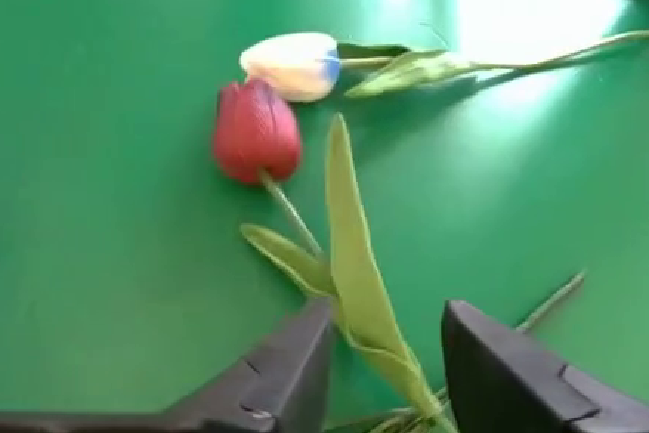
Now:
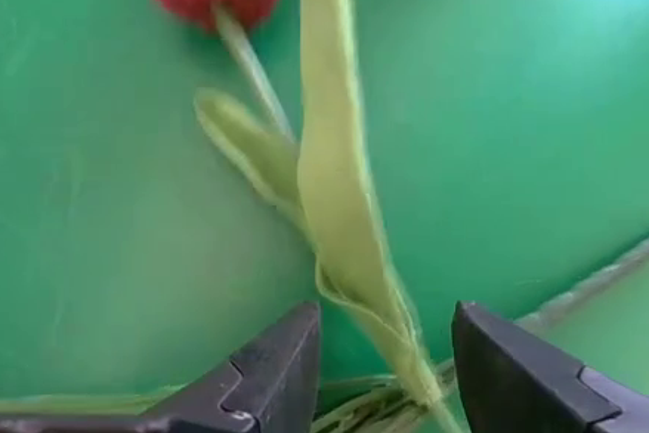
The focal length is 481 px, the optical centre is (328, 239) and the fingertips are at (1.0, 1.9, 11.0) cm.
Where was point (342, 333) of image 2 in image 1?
[364, 379]
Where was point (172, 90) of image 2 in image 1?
[224, 227]
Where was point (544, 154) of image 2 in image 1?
[466, 257]
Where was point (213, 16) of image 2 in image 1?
[261, 179]
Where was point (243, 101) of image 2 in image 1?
[274, 231]
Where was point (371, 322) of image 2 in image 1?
[386, 361]
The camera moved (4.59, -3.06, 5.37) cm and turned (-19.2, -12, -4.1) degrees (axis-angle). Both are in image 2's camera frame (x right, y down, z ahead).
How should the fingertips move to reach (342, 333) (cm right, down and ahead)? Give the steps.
Match in image 1: (364, 379)
Lens distortion: small
Corrected for the turn = (364, 379) rotated by (19.2, 12, 4.1) degrees = (461, 221)
Shift in x = 461 - 342 = 119 px
Pixels from centre = 461 - 328 = 133 px
Depth = (focal length * move right - pixels from centre * move ahead) / shift = (481 * 4.59 - 133 * 5.37) / 119 = (2207.79 - 714.21) / 119 = 1493.58 / 119 = 12.6 cm
Right of the camera = (x - centre x) * depth / focal length = (342 - 328) * 12.6 / 481 = 0.4 cm
Down from the camera = (y - centre y) * depth / focal length = (333 - 239) * 12.6 / 481 = 2.5 cm
From the fingertips = (right, down, depth) - fingertips = (0.4, 2.5, 12.6) - (1.0, 1.9, 11.0) = (-0.6, 0.6, 1.6) cm
Between the fingers? maybe
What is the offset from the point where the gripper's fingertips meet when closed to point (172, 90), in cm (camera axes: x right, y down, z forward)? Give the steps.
Match in image 1: (224, 227)
Lens distortion: small
Corrected for the turn = (224, 227) rotated by (19.2, 12, 4.1) degrees = (331, 55)
Shift in x = 331 - 172 = 159 px
Pixels from centre = 331 - 328 = 3 px
Depth = (focal length * move right - pixels from centre * move ahead) / shift = (481 * 4.59 - 3 * 5.37) / 159 = (2207.79 - 16.11) / 159 = 2191.68 / 159 = 13.8 cm
Right of the camera = (x - centre x) * depth / focal length = (172 - 328) * 13.8 / 481 = -4.5 cm
Down from the camera = (y - centre y) * depth / focal length = (90 - 239) * 13.8 / 481 = -4.3 cm
From the fingertips = (right, down, depth) - fingertips = (-4.5, -4.3, 13.8) - (1.0, 1.9, 11.0) = (-5.5, -6.2, 2.8) cm
Between the fingers? no
